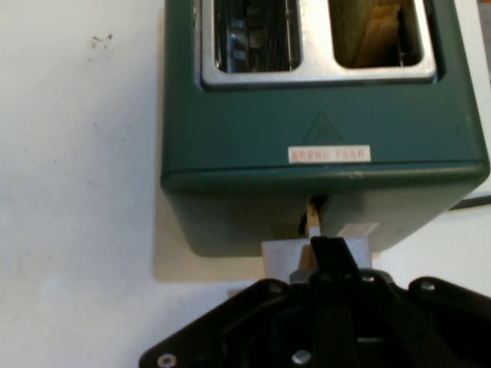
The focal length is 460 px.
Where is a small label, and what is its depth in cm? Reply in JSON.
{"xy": [311, 153], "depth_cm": 17.3}
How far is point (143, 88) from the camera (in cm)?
36.6
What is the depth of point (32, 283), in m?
0.32
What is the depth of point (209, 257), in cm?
31.6
